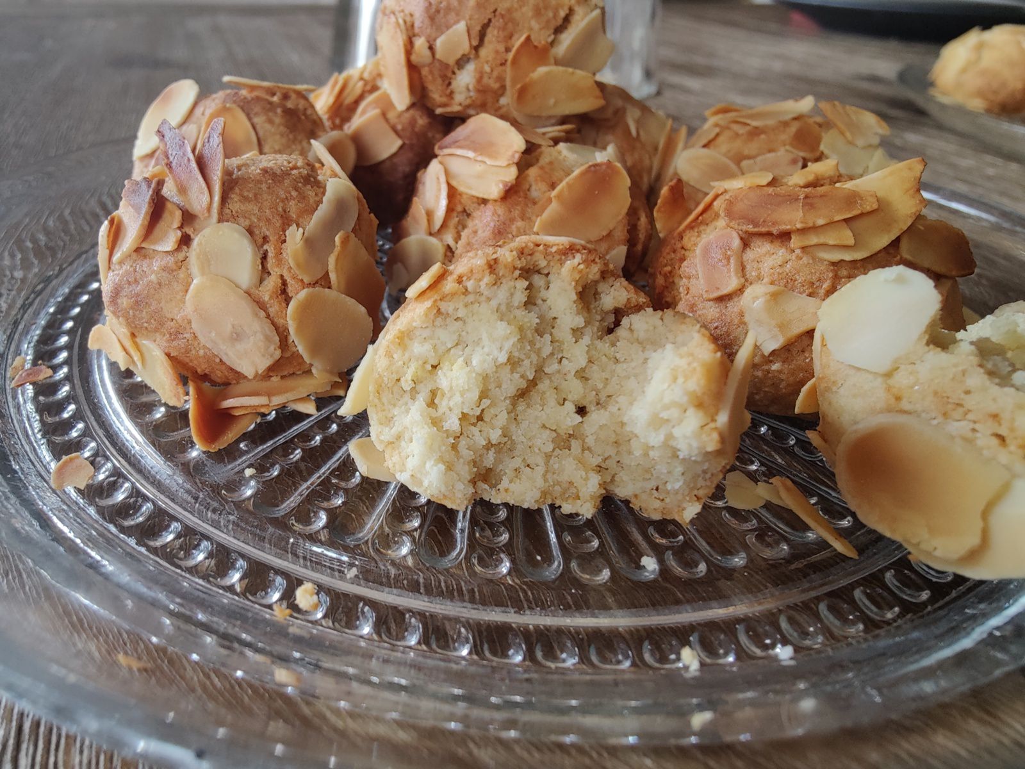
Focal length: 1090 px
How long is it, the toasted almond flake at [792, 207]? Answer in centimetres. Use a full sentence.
The estimate for the length of the toasted almond flake at [792, 207] is 1.9 centimetres.
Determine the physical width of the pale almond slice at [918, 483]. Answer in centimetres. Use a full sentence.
A gripper closing on the pale almond slice at [918, 483] needs an opening of about 1.2 centimetres.
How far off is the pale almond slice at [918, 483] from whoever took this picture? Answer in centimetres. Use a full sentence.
From the lens, the pale almond slice at [918, 483] is about 11.2 centimetres away.
